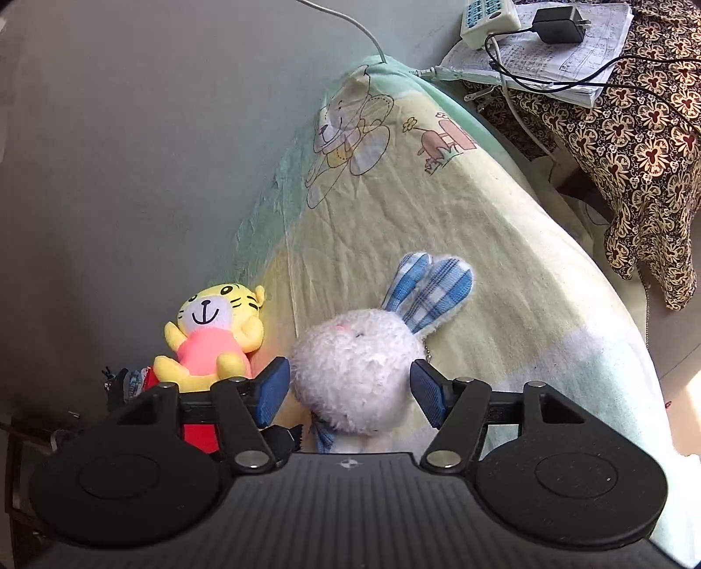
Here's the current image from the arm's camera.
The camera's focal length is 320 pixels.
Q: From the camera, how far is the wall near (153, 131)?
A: 49.1 cm
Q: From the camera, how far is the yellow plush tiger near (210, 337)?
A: 36.4 cm
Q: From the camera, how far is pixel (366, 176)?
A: 31.5 cm
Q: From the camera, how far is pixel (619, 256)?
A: 27.1 cm
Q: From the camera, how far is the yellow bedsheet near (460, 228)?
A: 19.9 cm
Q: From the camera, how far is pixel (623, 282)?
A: 30.3 cm
